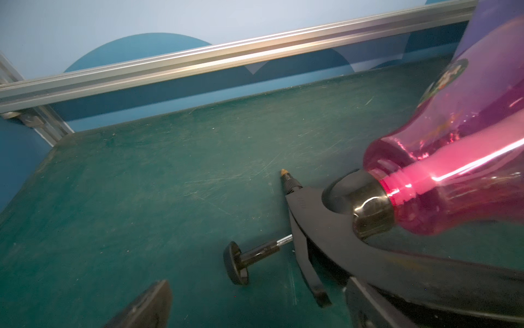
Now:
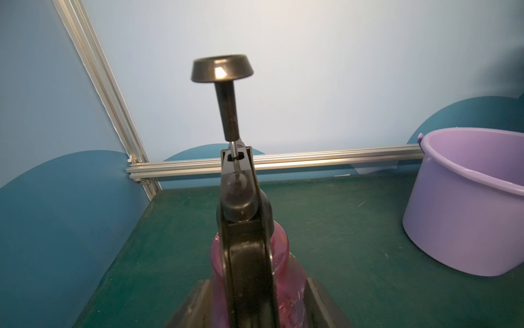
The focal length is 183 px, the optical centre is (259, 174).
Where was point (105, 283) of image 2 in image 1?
out of view
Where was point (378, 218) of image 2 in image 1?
[396, 113]
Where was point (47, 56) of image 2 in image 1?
out of view
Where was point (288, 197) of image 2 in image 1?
[266, 110]
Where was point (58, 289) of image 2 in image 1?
out of view
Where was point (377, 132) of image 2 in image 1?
out of view
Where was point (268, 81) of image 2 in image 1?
out of view
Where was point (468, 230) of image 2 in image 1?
out of view
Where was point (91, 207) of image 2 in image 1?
out of view
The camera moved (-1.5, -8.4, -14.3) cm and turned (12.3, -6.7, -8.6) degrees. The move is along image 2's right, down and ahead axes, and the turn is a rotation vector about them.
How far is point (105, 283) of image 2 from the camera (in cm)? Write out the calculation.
In image 1: out of view, so can't triangulate
Depth ≈ 32.5 cm
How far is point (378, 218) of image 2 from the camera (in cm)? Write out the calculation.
In image 1: (396, 113)
Lens distortion: small
With the camera's turn undone = (396, 113) rotated by (-12.3, 6.7, 8.6) degrees = (432, 174)
Disparity in x = 432 - 378 = 54 px
Pixels from centre = 432 - 259 = 173 px
Depth = (focal length × move right - pixels from centre × move ahead) / disparity = (183 × (-1.5) - 173 × (-14.3)) / 54 = (-274.5 - (-2473.9)) / 54 = 2199.4 / 54 = 40.7 cm
